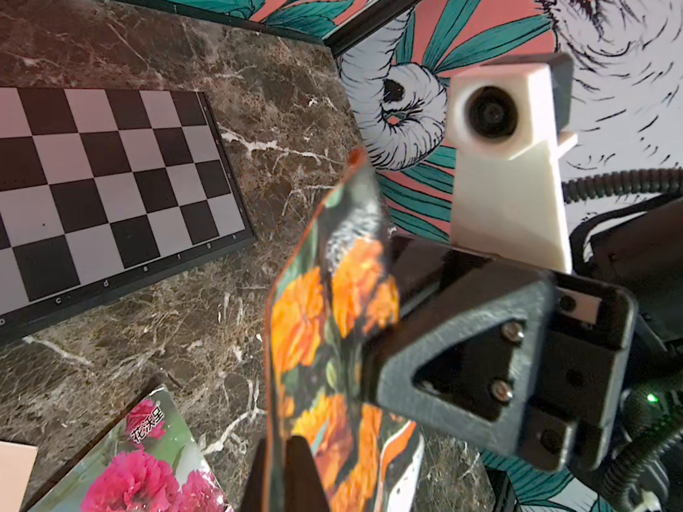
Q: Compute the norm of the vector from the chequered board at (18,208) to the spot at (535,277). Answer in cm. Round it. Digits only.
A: 27
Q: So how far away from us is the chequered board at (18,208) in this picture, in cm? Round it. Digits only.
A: 24
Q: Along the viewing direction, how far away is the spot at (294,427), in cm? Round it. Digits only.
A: 10
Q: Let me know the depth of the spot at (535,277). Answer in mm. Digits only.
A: 150
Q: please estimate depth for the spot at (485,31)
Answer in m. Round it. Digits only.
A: 0.65
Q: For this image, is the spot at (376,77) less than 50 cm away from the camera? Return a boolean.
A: false
